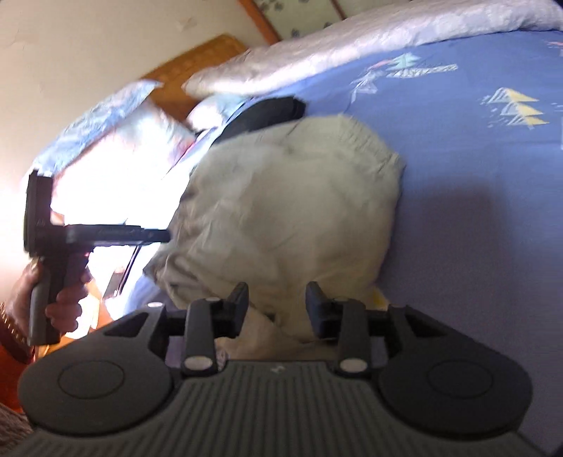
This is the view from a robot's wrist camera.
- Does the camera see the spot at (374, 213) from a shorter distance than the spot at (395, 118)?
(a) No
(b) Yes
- b
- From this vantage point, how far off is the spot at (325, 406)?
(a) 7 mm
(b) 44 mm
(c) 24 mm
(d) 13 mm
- b
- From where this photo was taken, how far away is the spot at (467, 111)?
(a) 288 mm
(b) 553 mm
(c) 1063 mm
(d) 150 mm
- a
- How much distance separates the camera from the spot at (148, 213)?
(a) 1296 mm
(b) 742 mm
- b
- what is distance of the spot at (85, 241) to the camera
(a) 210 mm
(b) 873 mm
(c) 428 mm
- a
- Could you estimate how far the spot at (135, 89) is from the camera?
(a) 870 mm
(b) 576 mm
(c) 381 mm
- a
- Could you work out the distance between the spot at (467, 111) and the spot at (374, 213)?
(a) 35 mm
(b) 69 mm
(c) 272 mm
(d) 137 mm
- c
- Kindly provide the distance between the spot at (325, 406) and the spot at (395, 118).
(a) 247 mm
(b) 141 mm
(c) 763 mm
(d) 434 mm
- d
